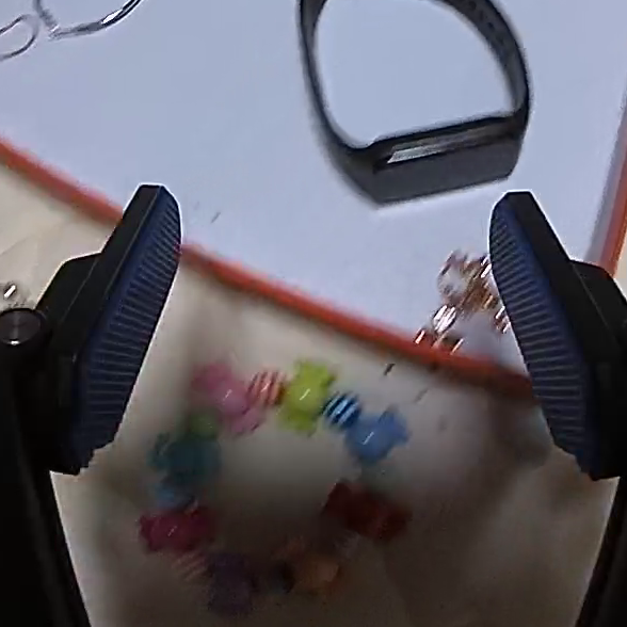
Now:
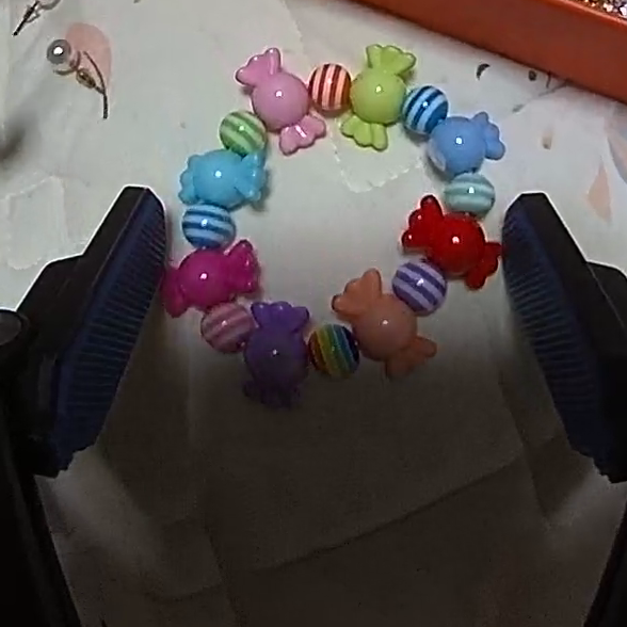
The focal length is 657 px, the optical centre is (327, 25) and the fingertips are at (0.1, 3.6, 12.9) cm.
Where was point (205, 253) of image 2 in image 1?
[174, 513]
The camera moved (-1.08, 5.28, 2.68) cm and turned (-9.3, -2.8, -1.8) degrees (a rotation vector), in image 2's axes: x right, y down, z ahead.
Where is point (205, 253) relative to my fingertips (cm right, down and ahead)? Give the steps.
Match in image 1: (174, 513)
Lens distortion: too large to triangulate
Depth by eye ≈ 11.2 cm
Right of the camera ≈ -2.2 cm
Down from the camera ≈ 4.1 cm
Offset = (right, down, depth) - fingertips = (-2.2, 4.1, 11.2) - (0.1, 3.6, 12.9) = (-2.3, 0.5, -1.7) cm
Would the fingertips close on that exact spot? maybe
